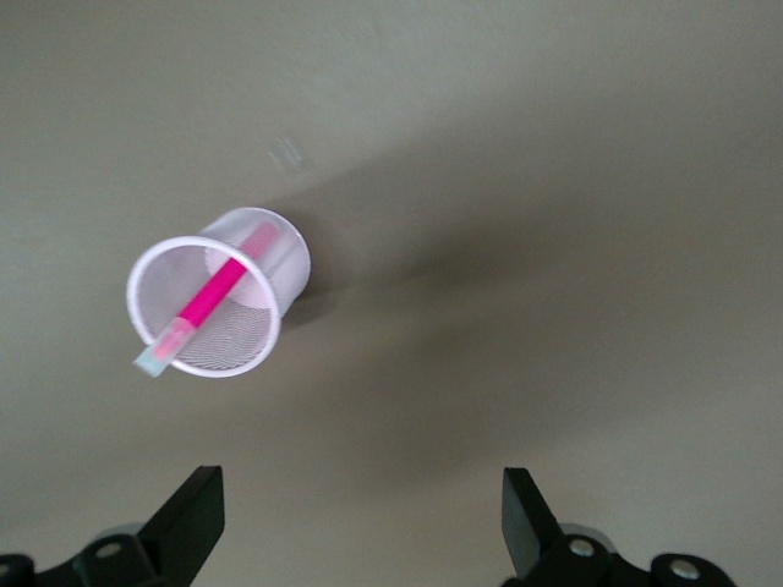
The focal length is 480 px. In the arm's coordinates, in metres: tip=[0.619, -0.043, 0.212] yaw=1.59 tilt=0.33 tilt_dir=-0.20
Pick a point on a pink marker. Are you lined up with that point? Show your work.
Pink marker: at (212, 297)
Where the gripper would land: (401, 269)
Offset right in the picture: about -0.116 m
Offset up in the picture: about 0.006 m (as if seen from straight overhead; perspective puts the point's pixel below the landing spot)
Picture right, in the arm's axes = (cos(yaw), sin(yaw)) = (cos(1.59), sin(1.59)) = (-0.019, 1.000)
Picture up, in the arm's axes = (-sin(yaw), cos(yaw)) = (-1.000, -0.019)
Move = offset right * picture right + offset up * picture up = -0.116 * (-0.019, 1.000) + 0.006 * (-1.000, -0.019) = (-0.004, -0.116) m
Goal = tip + move = (0.619, -0.043) + (-0.004, -0.116) = (0.615, -0.159) m
Distance to move = sqrt((-0.004)^2 + (-0.116)^2) = 0.116 m
Lined up (within 0.02 m)? 0.116 >= 0.02, so no
